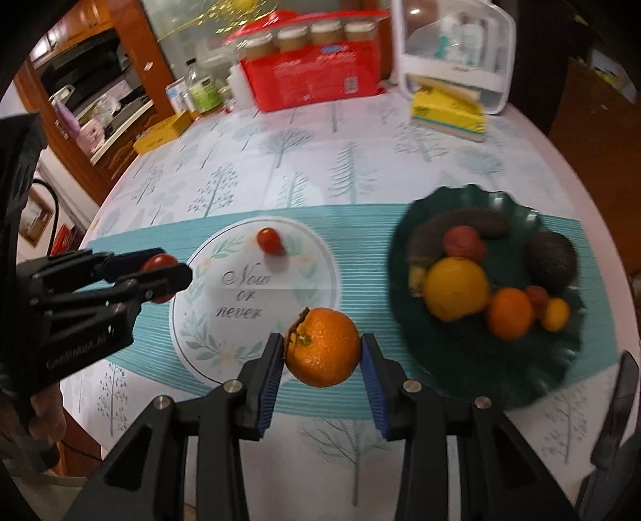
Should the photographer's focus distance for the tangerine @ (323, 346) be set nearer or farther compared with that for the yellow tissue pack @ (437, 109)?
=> Nearer.
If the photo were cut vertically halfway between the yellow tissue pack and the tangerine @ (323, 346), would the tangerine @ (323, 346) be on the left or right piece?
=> Left.
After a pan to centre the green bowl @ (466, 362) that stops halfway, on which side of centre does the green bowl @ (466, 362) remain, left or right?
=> Right.
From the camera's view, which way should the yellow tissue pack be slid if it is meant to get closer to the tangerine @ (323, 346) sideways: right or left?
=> Left.
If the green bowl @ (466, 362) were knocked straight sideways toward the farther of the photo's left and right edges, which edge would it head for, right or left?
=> Left.
